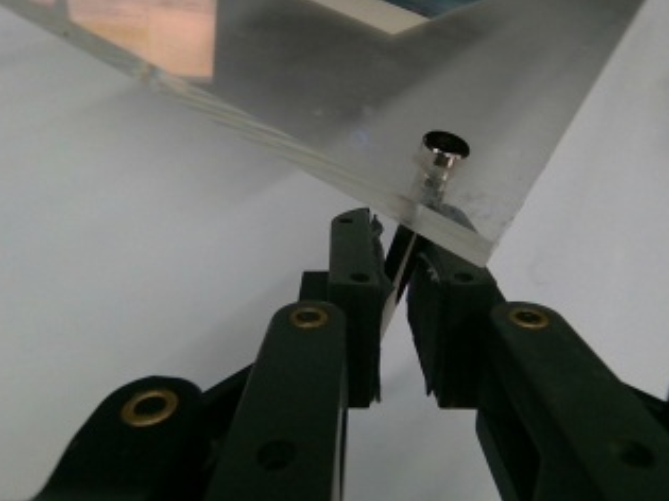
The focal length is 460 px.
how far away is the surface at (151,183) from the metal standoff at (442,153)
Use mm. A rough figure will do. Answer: 116 millimeters
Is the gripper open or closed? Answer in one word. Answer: Open
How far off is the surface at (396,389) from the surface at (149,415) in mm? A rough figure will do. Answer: 87 millimeters
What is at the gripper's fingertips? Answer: The corner of a clear, transparent sheet with a shiny metal fastener is at the fingertips.
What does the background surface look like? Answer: It is a plain, smooth, whitish-grey surface.
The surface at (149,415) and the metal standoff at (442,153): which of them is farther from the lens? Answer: The metal standoff at (442,153)
